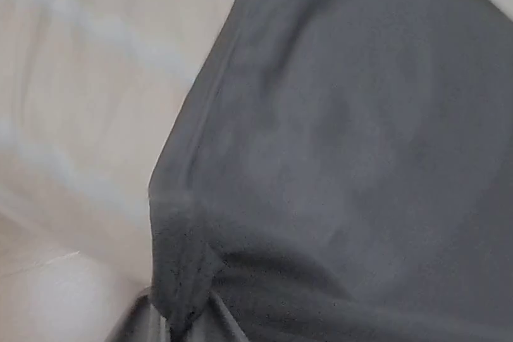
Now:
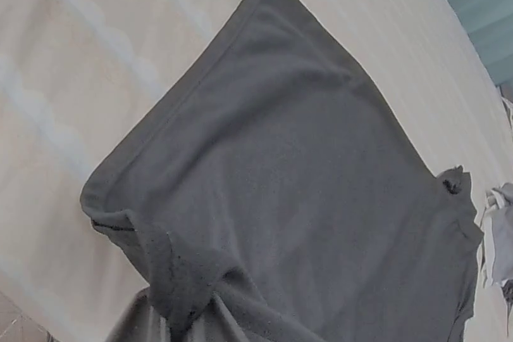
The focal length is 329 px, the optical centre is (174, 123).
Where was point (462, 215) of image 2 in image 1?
out of view
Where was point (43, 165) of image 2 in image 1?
[147, 80]
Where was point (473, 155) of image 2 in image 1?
out of view
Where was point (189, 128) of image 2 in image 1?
[278, 10]
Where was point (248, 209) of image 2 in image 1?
[371, 72]
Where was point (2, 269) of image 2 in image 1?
[138, 215]
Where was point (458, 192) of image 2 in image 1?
out of view
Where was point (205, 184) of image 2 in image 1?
[319, 56]
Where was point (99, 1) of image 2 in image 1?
out of view
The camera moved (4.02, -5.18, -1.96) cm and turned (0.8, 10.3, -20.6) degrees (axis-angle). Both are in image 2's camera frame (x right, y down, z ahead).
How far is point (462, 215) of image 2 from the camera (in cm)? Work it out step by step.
Match in image 1: out of view, so can't triangulate
Estimated depth ≈ 43.5 cm
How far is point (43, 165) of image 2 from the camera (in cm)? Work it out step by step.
Match in image 1: (147, 80)
Lens distortion: small
Without the rotation = (147, 80) rotated by (-0.8, -10.3, 20.6) degrees = (104, 66)
Parallax in y = 66 - 165 = -99 px
Pixels from centre = 66 - 123 = -57 px
Depth = (focal length · move down - pixels from centre · move ahead) / parallax = (329 · (-5.18) - (-57) · (-1.96)) / (-99) = (-1704.22 - 111.72) / (-99) = -1815.94 / (-99) = 18.3 cm
